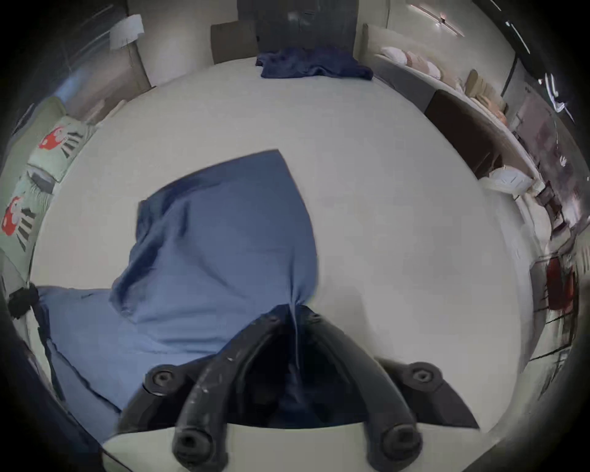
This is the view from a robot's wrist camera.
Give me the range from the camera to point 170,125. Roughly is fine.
9 in
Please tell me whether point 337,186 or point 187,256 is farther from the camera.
Point 337,186
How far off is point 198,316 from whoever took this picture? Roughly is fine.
4 in
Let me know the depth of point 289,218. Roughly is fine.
6 in
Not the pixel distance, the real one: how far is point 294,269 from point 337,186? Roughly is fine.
4 in
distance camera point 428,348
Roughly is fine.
4 in
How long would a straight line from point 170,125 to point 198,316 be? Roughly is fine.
14 in
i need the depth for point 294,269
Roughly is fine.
5 in
